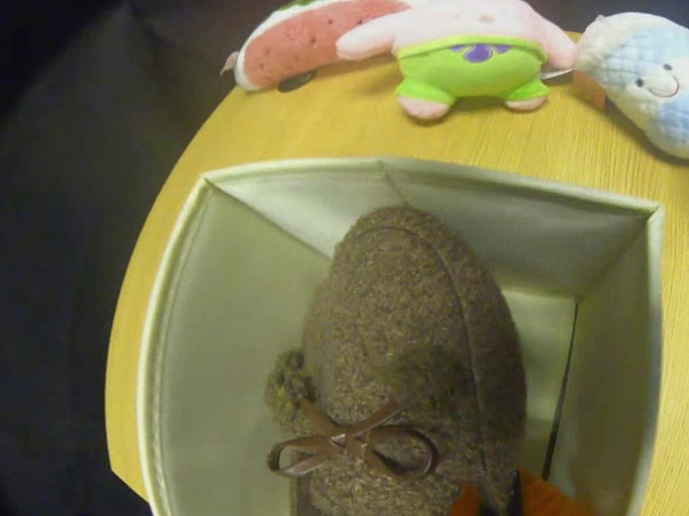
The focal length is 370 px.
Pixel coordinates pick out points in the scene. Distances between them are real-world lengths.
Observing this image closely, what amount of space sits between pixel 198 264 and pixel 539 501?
0.596 feet

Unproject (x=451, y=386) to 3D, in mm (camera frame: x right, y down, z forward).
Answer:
(31, 45, 105)

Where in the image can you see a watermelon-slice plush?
[310, 33]

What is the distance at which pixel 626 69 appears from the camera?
209 mm

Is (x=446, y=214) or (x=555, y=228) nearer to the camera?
(x=555, y=228)

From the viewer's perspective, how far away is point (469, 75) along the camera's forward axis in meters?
0.276

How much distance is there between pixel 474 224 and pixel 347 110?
32.2 cm

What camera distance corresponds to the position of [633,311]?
9.5 centimetres

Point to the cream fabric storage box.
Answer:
(171,357)

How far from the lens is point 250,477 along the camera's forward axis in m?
0.188

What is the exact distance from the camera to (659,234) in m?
0.085

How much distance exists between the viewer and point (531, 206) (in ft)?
0.386

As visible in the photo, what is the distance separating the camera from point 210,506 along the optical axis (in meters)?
0.156

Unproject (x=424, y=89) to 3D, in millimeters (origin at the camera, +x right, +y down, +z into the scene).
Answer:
(55, -179, 311)

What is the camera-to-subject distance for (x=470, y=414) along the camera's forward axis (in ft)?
0.326

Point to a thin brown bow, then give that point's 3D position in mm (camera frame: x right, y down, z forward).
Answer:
(347, 441), at (-3, 67, 110)

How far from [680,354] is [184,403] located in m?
0.324

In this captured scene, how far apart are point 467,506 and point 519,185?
4.76 inches

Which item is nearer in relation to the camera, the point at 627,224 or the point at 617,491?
the point at 617,491

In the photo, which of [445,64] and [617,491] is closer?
[617,491]
